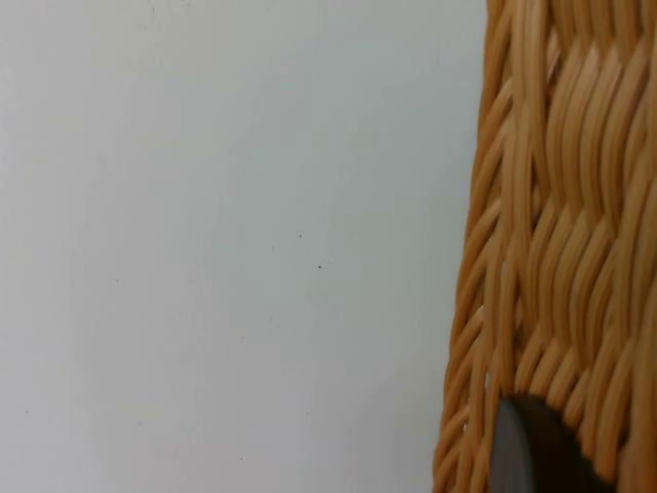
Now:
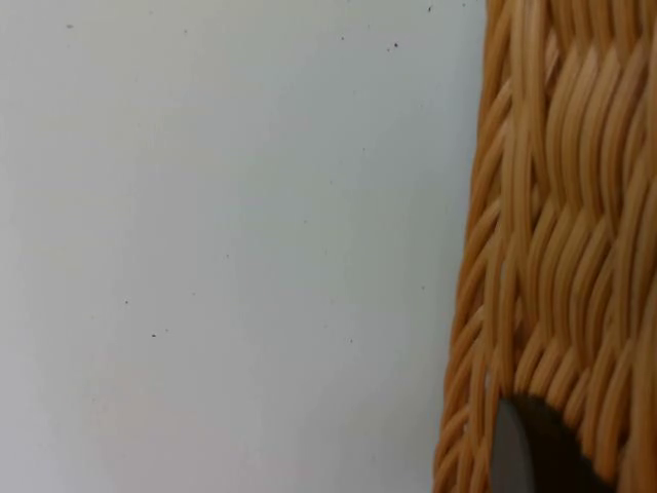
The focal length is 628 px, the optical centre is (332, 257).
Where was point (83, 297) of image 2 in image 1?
[266, 220]
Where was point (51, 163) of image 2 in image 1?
[247, 103]
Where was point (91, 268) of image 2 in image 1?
[274, 196]
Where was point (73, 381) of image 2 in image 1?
[255, 293]
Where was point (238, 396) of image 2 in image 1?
[385, 319]
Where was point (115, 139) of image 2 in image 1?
[297, 83]
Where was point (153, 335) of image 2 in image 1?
[319, 258]
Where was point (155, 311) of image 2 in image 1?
[321, 237]
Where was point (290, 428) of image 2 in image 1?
[426, 352]
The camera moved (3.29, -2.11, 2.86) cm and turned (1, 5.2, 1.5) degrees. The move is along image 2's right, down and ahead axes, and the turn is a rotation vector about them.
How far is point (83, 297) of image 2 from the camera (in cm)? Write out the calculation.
Match in image 1: (266, 220)
Lens distortion: small
With the camera's turn undone = (266, 220) rotated by (-1, -5.2, -1.5) degrees = (207, 233)
Disparity in x = 207 - 83 = 124 px
Pixels from centre = 207 - 332 = -125 px
Depth = (focal length * move right - pixels from centre * move ahead) / disparity = (628 * 3.29 - (-125) * 2.86) / 124 = (2066.12 - (-357.5)) / 124 = 2423.62 / 124 = 19.5 cm
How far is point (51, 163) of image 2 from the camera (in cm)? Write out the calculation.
Match in image 1: (247, 103)
Lens distortion: small
With the camera's turn undone = (247, 103) rotated by (-1, -5.2, -1.5) degrees = (185, 115)
Disparity in x = 185 - 51 = 134 px
Pixels from centre = 185 - 332 = -147 px
Depth = (focal length * move right - pixels from centre * move ahead) / disparity = (628 * 3.29 - (-147) * 2.86) / 134 = (2066.12 - (-420.42)) / 134 = 2486.54 / 134 = 18.6 cm
